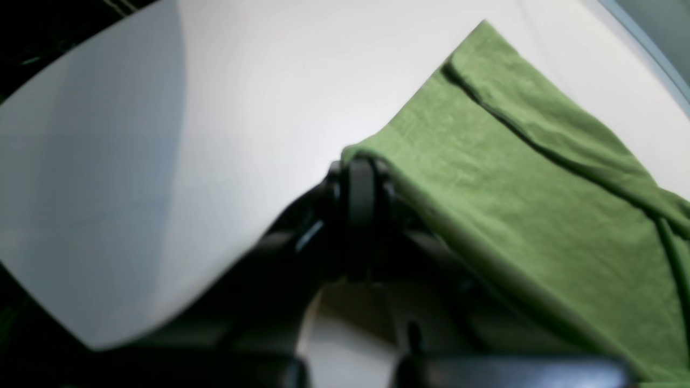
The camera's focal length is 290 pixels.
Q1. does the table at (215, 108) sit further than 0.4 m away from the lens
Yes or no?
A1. no

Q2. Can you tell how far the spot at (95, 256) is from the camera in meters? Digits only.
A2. 0.162

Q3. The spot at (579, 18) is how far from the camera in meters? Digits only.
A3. 0.443

